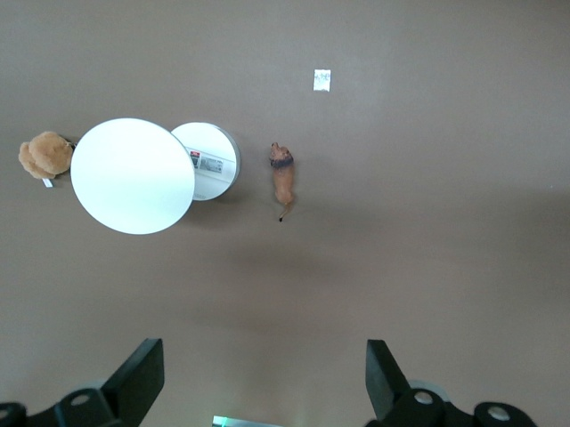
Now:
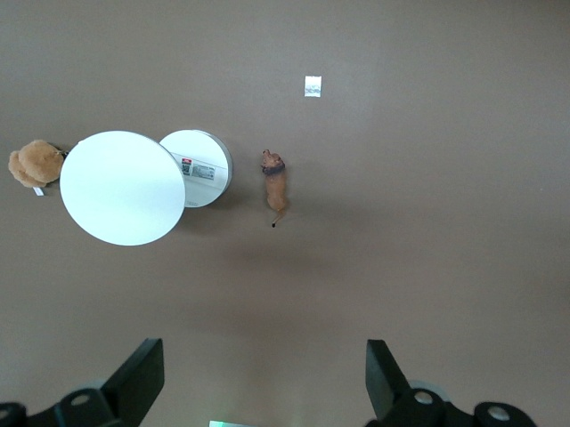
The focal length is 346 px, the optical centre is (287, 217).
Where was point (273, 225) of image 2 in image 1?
[280, 219]
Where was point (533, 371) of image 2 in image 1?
[540, 371]
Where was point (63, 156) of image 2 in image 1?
[72, 147]
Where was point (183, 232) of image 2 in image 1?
[189, 225]
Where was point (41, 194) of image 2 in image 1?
[50, 185]
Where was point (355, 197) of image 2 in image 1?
[363, 193]
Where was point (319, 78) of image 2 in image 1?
[328, 72]
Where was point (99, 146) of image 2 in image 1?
[110, 133]
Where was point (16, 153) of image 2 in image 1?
[26, 144]
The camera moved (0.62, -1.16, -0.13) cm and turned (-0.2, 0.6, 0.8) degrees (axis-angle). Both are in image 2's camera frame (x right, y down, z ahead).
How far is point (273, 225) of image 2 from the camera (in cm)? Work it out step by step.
In image 1: (280, 219)
Lens distortion: small
With the camera's turn undone = (280, 219) rotated by (0.2, -0.6, -0.8) degrees = (276, 218)
Disparity in y = 218 - 225 = -7 px, too small to triangulate
Depth ≈ 57.2 cm
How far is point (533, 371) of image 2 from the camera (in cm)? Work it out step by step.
In image 1: (540, 371)
Lens distortion: small
With the camera's turn undone = (540, 371) rotated by (0.2, -0.6, -0.8) degrees = (536, 365)
Disparity in y = 365 - 371 = -6 px, too small to triangulate
Depth ≈ 63.4 cm
